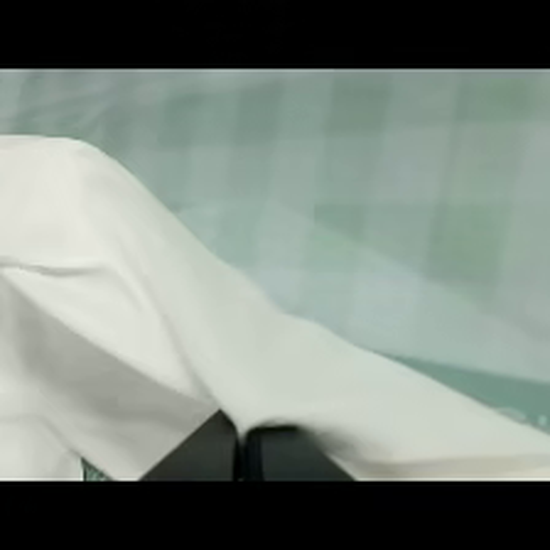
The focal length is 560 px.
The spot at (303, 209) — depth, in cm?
37 centimetres.
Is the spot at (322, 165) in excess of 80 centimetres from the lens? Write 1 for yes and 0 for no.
0
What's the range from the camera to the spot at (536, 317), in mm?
275 millimetres.
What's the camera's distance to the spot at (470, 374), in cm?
29 centimetres.
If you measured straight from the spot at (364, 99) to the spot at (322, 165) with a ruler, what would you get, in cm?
5 centimetres.
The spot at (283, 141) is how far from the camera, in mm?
385 millimetres.
